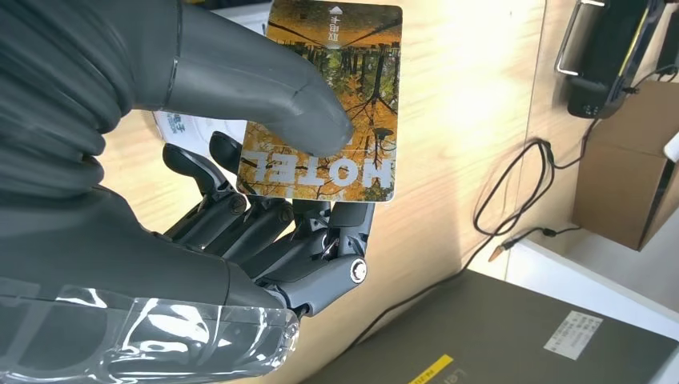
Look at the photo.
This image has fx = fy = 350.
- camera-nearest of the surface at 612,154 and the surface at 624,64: The surface at 624,64
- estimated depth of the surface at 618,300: 49 centimetres
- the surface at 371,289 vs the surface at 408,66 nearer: The surface at 408,66
